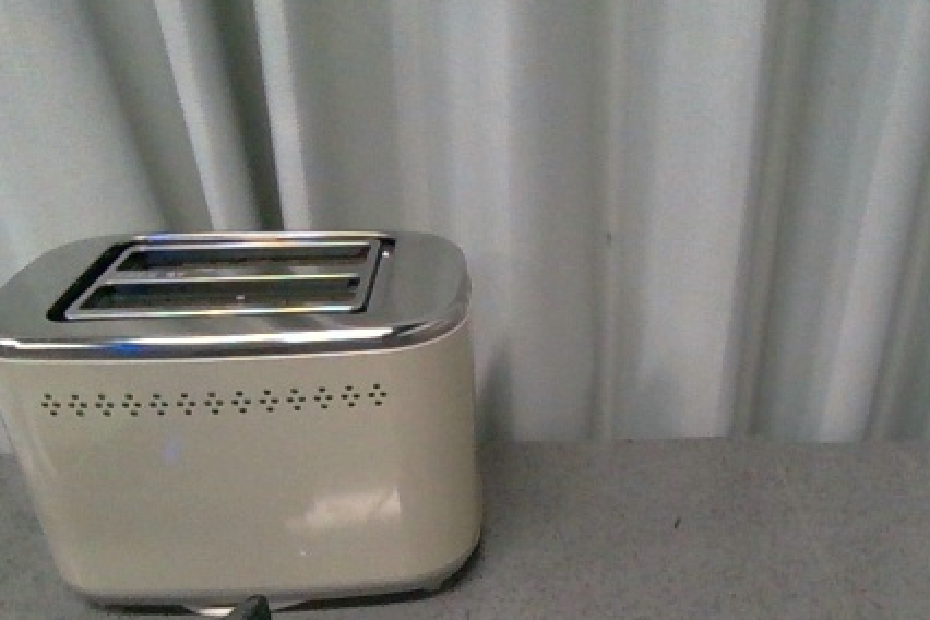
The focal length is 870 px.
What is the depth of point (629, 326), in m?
0.684
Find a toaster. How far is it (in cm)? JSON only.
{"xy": [239, 409], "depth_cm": 43.3}
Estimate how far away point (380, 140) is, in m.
0.619
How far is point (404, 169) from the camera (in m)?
0.635
